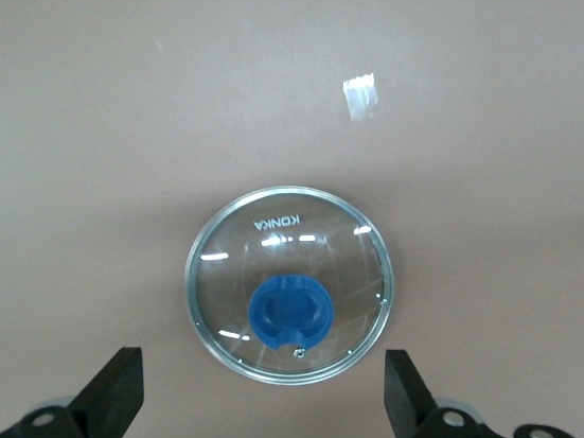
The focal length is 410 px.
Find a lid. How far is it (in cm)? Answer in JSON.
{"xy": [289, 279], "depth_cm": 30.5}
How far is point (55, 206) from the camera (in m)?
0.329
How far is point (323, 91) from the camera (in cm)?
31.5
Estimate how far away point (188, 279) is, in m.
0.337
